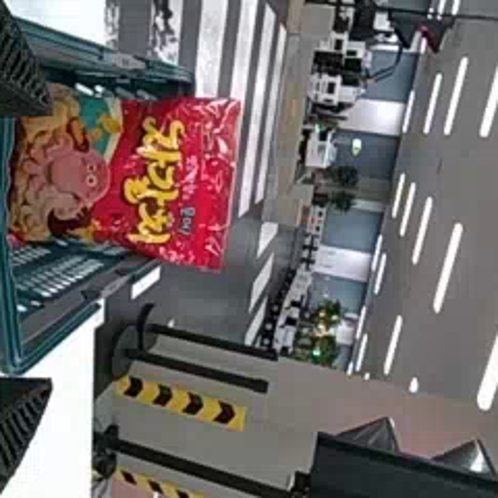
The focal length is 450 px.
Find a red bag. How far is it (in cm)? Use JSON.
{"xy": [123, 164], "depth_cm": 42.2}
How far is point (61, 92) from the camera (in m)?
0.43
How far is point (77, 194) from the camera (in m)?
0.42
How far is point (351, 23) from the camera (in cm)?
822.6
